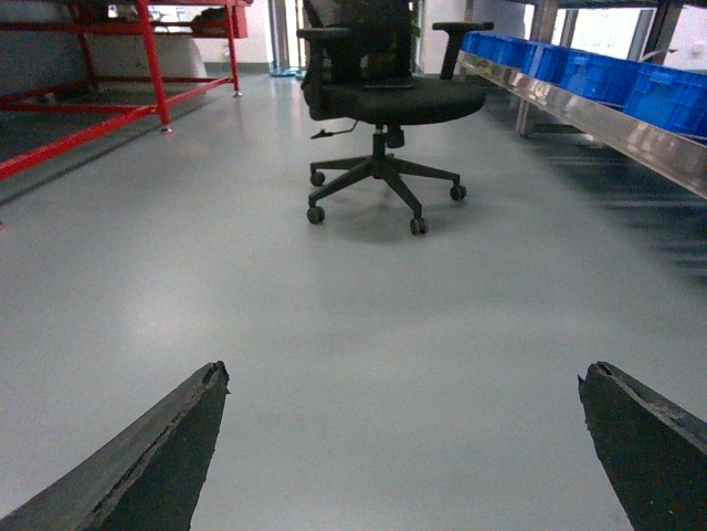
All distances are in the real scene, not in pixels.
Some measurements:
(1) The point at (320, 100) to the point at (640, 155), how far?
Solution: 0.98 m
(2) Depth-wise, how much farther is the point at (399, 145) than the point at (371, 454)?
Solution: 0.81 m
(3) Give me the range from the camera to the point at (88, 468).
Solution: 0.07 m
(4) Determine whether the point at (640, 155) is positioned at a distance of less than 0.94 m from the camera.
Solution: nope
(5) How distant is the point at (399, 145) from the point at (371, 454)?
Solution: 1.13 m
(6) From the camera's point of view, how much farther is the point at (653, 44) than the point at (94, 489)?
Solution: 2.29 m
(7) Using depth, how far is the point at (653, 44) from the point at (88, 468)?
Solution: 3.08 m
